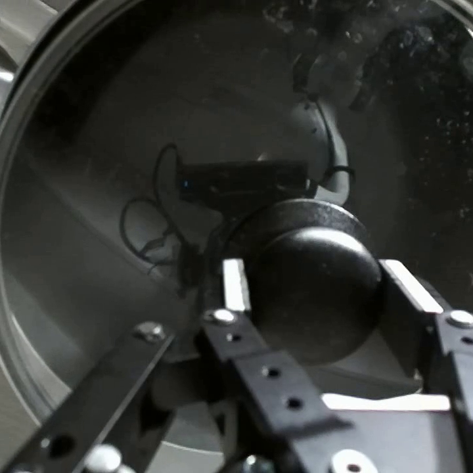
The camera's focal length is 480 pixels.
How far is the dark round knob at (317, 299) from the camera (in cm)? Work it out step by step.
Physical span ≈ 4.5 cm
Edges: (307, 228), (326, 362)
Apparent span = √((326 - 307)² + (362 - 228)²) = 135 px
Depth = focal length · physical span / apparent span = 480 · 4.5 / 135 = 16.0 cm
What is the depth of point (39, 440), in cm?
8.5
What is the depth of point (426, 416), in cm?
9.5
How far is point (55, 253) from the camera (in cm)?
21.1
